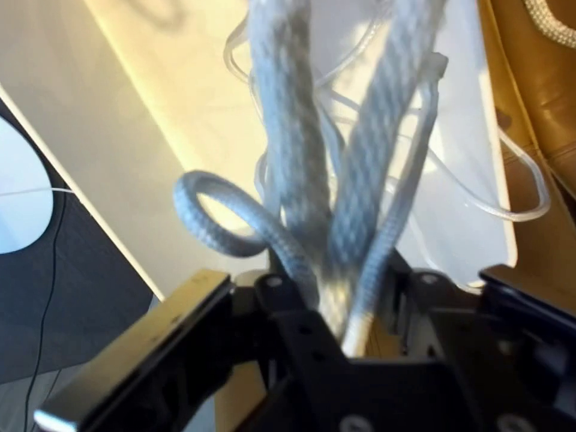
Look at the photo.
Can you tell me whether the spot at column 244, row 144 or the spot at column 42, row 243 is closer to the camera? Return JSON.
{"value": "spot at column 244, row 144"}
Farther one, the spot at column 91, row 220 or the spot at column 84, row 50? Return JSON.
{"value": "spot at column 91, row 220"}
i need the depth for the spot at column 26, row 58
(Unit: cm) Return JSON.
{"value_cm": 31}
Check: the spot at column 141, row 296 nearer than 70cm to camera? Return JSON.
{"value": false}
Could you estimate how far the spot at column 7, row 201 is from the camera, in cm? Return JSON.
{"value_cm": 134}
